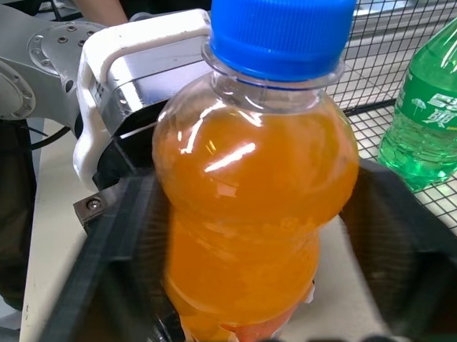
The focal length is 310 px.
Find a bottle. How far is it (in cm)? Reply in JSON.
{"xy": [256, 158], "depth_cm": 6.8}
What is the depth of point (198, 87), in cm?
7.9
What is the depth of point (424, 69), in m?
0.212
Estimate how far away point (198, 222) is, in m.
0.078
